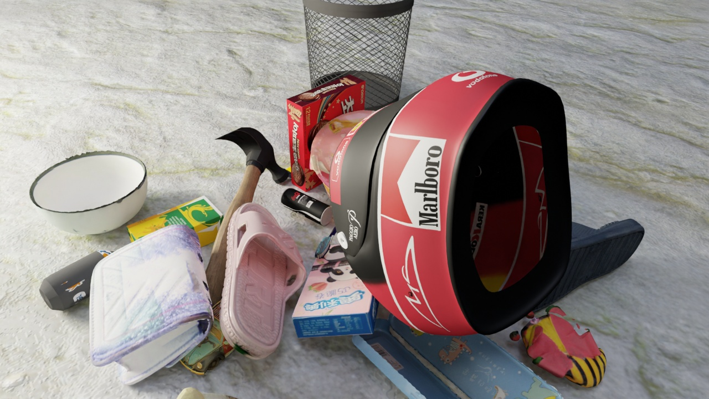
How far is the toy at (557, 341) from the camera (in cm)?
56.6
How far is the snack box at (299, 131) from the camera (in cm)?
82.5
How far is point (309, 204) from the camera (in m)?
0.753
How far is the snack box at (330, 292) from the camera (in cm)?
61.0
